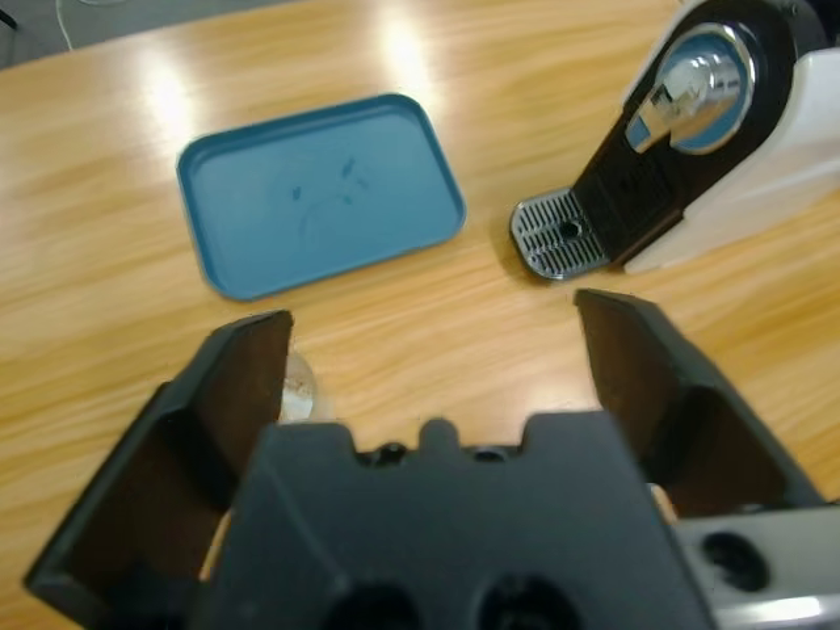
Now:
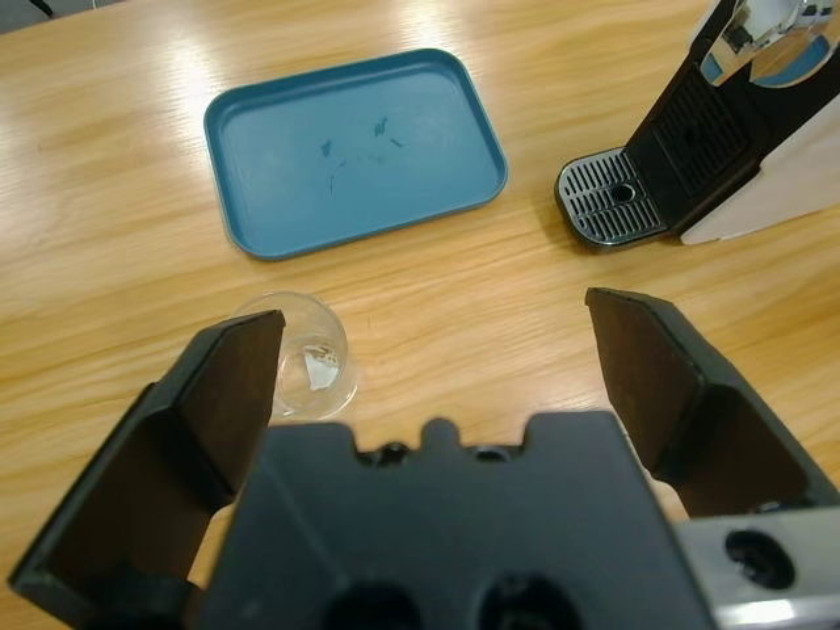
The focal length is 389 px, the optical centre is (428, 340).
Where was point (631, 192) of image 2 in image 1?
[578, 229]
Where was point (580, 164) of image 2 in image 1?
[532, 203]
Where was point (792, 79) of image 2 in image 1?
[704, 146]
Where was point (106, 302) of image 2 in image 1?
[88, 345]
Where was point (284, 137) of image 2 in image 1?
[255, 180]
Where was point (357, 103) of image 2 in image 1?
[324, 146]
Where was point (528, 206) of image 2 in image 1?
[485, 242]
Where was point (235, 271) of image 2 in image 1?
[210, 311]
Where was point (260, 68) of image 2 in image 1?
[230, 113]
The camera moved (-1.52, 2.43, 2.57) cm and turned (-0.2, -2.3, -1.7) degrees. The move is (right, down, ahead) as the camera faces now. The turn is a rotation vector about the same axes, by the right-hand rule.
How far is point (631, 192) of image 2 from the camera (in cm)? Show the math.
In image 1: (578, 229)
Lens distortion: small
Corrected for the turn = (578, 229) rotated by (0.2, 2.3, 1.7) degrees = (600, 230)
Shift in y = 230 - 192 = 38 px
Pixels from centre = 230 - 340 = -110 px
Depth = (focal length * move down - pixels from centre * move ahead) / shift = (389 * 2.43 - (-110) * 2.57) / 38 = (945.27 - (-282.7)) / 38 = 1227.97 / 38 = 32.3 cm
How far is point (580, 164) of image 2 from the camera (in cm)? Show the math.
In image 1: (532, 203)
Lens distortion: small
Corrected for the turn = (532, 203) rotated by (0.2, 2.3, 1.7) degrees = (553, 203)
Shift in y = 203 - 164 = 39 px
Pixels from centre = 203 - 340 = -137 px
Depth = (focal length * move down - pixels from centre * move ahead) / shift = (389 * 2.43 - (-137) * 2.57) / 39 = (945.27 - (-352.09)) / 39 = 1297.36 / 39 = 33.3 cm
